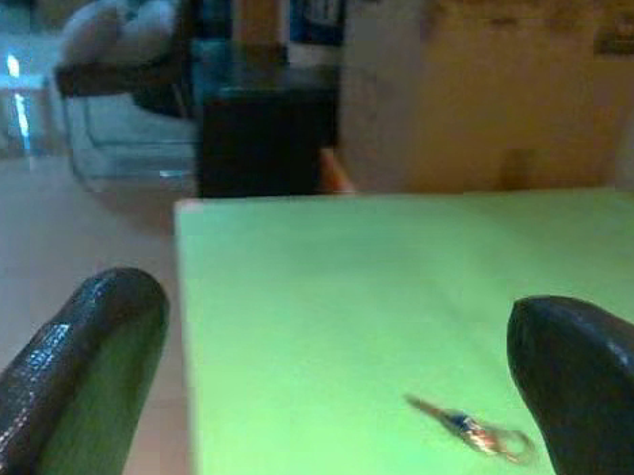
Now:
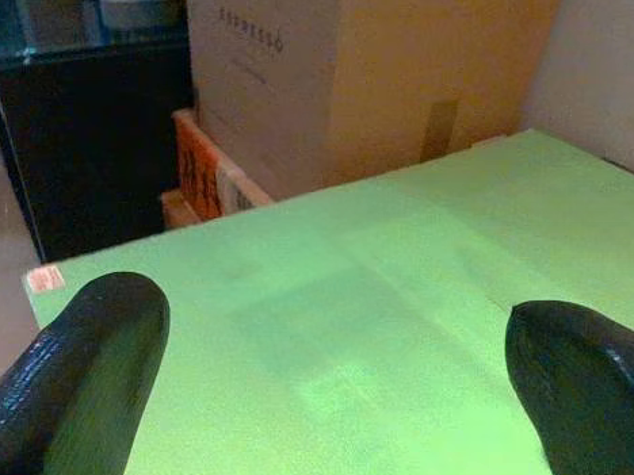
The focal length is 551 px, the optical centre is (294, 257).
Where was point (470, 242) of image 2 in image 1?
[497, 245]
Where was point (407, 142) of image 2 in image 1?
[483, 178]
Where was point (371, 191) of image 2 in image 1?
[436, 204]
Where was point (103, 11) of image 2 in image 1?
[291, 69]
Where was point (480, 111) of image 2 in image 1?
[558, 164]
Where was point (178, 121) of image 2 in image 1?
[322, 155]
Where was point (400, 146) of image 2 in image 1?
[476, 181]
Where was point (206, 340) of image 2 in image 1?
[276, 256]
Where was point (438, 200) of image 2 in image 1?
[488, 218]
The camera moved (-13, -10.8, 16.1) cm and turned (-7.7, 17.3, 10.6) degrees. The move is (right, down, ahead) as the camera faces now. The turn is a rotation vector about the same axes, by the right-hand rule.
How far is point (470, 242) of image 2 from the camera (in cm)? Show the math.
In image 1: (497, 245)
Lens distortion: small
Without the rotation = (497, 245) rotated by (7.7, -17.3, -10.6) degrees = (312, 152)
Disparity in x = 312 − 470 = -158 px
Pixels from centre = 312 − 294 = 18 px
Depth = (focal length × move right − pixels from centre × move ahead) ÷ disparity = (551 × (-13) − 18 × 16.1) ÷ (-158) = (-7163 − 289.8) ÷ (-158) = -7452.8 ÷ (-158) = 47.2 cm
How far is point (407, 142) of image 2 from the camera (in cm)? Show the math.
In image 1: (483, 178)
Lens distortion: small
Without the rotation = (483, 178) rotated by (7.7, -17.3, -10.6) degrees = (290, 88)
Disparity in x = 290 − 407 = -117 px
Pixels from centre = 290 − 294 = -4 px
Depth = (focal length × move right − pixels from centre × move ahead) ÷ disparity = (551 × (-13) − (-4) × 16.1) ÷ (-117) = (-7163 − (-64.4)) ÷ (-117) = -7098.6 ÷ (-117) = 60.7 cm
